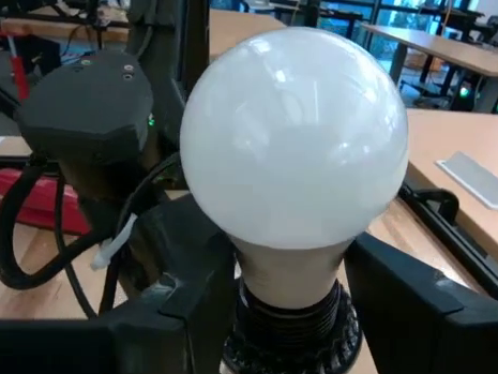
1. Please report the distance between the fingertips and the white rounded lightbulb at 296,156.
roughly 0.045 m
